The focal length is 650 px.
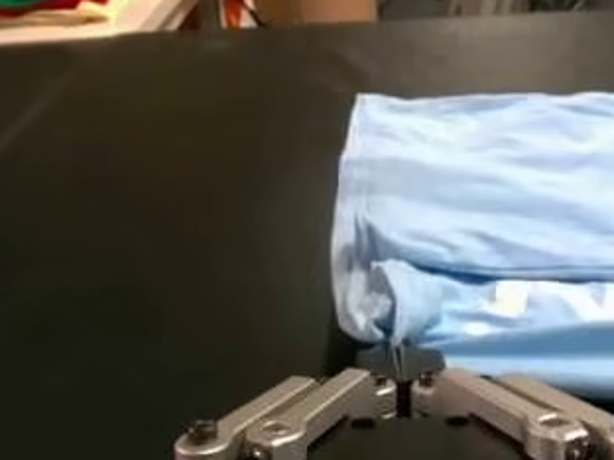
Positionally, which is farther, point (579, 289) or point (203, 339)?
point (203, 339)

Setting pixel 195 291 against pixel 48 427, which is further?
pixel 195 291

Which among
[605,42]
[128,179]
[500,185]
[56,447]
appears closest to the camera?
[56,447]

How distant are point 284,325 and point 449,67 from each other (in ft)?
1.005

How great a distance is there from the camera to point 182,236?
357mm

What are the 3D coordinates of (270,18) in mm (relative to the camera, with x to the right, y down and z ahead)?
(-108, -643, 1960)

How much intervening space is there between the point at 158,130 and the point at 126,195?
83mm

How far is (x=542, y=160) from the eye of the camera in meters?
0.349

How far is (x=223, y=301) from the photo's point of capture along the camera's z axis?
1.017 ft

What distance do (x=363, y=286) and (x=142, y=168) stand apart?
0.689 ft

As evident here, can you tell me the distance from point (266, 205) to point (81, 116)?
204 millimetres

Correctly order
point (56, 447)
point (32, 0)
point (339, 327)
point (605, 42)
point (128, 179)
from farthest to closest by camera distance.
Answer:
point (32, 0) > point (605, 42) > point (128, 179) > point (339, 327) > point (56, 447)

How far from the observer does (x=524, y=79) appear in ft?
1.574

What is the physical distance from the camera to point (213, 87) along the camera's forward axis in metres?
0.521

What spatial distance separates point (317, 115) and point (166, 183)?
0.403 feet

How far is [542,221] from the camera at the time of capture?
1.003 ft

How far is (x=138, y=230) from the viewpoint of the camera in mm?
367

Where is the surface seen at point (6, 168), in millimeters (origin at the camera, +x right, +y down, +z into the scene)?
(-197, -41, 445)

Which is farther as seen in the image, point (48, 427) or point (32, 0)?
point (32, 0)

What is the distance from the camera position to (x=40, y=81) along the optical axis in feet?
1.864

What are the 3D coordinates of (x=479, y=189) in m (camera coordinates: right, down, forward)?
(0.090, -0.021, 0.328)

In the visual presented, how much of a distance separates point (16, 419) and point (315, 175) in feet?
0.671

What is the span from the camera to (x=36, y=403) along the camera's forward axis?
0.272 metres
